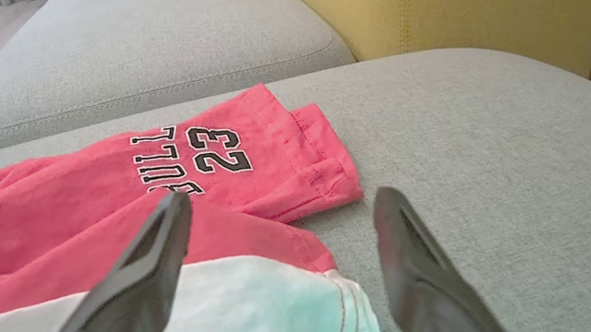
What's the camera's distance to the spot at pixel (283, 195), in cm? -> 22.5
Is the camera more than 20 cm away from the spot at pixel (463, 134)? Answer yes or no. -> Yes.
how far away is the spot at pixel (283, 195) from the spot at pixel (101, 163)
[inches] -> 3.8
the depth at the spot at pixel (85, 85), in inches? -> 21.7
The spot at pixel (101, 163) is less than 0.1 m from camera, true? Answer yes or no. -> No.
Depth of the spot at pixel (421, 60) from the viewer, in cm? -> 44.0
